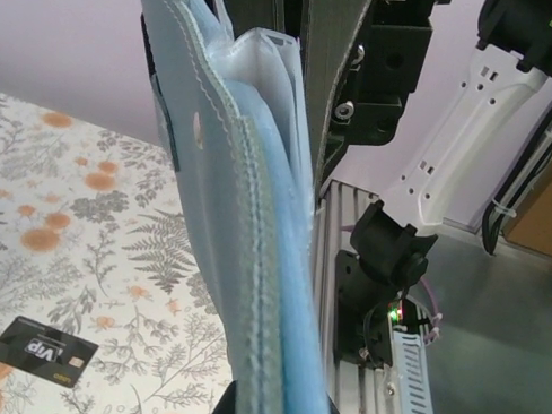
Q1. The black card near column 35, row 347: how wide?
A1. 2 inches

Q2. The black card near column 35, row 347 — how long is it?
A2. 3 inches

